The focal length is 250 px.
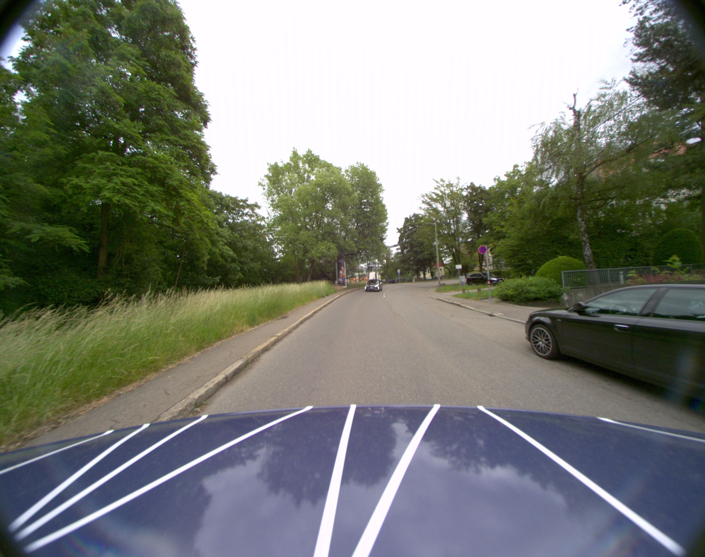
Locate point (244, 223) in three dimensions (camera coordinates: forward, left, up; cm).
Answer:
(2598, 1146, 608)

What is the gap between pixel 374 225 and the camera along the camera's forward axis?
113 ft

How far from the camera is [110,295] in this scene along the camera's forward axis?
9.04 metres

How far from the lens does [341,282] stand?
3389 centimetres

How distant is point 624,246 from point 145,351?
25.4m

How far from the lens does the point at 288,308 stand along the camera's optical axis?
12.3 m

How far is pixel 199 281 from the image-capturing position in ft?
73.6

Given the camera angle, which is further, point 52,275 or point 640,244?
point 640,244

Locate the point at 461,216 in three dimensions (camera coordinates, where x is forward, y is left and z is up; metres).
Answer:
(35.42, -15.37, 9.29)

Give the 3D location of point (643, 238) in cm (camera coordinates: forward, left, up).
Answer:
(1746, -2046, 303)

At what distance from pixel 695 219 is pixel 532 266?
53.0 ft

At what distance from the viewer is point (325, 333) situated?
7.71 m

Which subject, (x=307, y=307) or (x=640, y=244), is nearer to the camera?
(x=307, y=307)

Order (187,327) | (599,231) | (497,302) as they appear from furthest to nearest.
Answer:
(599,231)
(497,302)
(187,327)

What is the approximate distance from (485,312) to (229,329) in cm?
968

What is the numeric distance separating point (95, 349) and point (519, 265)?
18974 millimetres

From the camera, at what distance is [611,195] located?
15.9 meters

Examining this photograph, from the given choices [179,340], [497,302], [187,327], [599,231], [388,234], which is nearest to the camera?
[179,340]

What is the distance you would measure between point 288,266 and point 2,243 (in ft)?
126

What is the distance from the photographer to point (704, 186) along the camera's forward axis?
52.7 ft

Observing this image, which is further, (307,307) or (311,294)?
(311,294)

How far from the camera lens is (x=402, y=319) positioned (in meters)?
9.30

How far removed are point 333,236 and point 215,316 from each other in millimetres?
27758
